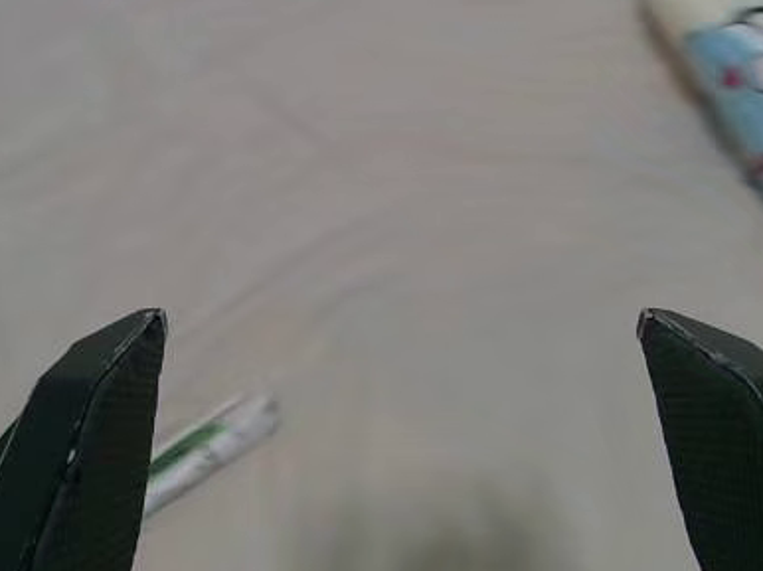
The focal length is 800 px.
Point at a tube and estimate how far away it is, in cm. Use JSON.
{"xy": [206, 449], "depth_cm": 41.8}
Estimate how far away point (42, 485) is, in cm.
7.3
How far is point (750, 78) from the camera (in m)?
0.458
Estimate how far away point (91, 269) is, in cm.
51.7
